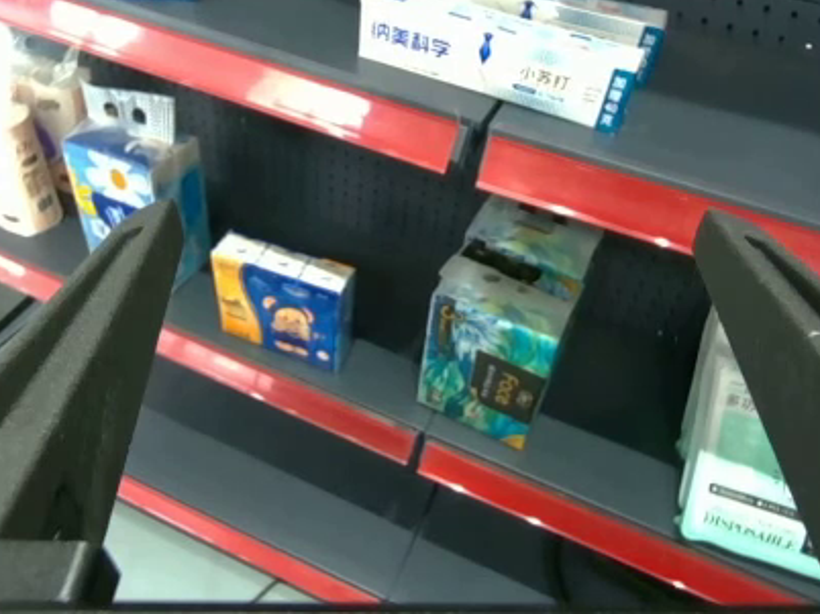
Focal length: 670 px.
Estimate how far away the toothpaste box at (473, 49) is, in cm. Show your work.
Physical size ~ 21.6 cm
Edges: (362, 19), (630, 91)
Apparent size = sqrt((630 - 362)**2 + (91 - 19)**2) = 278 px
Depth = focal length * physical size / apparent size = 670 * 21.6 / 278 = 52.1 cm
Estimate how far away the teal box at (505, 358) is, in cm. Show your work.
Physical size ~ 12.9 cm
Edges: (430, 329), (549, 376)
Apparent size = sqrt((549 - 430)**2 + (376 - 329)**2) = 128 px
Depth = focal length * physical size / apparent size = 670 * 12.9 / 128 = 67.5 cm
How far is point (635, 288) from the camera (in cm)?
89.0
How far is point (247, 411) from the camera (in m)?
1.183
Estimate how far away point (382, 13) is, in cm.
52.9
